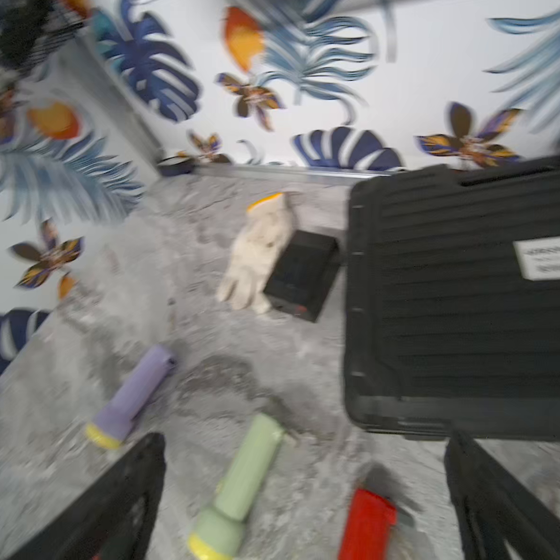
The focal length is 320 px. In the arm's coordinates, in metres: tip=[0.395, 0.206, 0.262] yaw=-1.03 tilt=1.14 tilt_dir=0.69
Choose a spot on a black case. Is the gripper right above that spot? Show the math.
Black case: at (556, 312)
Where the gripper would land: (386, 504)
Offset right in the image ≈ 0.158 m
Offset up in the image ≈ 0.116 m
Image right, in the arm's axes = (cos(yaw), sin(yaw)) = (cos(-1.03), sin(-1.03)) = (0.515, -0.857)
Image up, in the arm's axes = (-sin(yaw), cos(yaw)) = (0.857, 0.515)
Move = offset right × image right + offset up × image up = 0.158 × (0.515, -0.857) + 0.116 × (0.857, 0.515) = (0.181, -0.076) m
Goal = tip + move = (0.395, 0.206) + (0.181, -0.076) = (0.576, 0.130) m
Length of the move = √(0.181² + (-0.076)²) = 0.196 m
Lined up (within 0.02 m)? 0.196 ≥ 0.02, so no
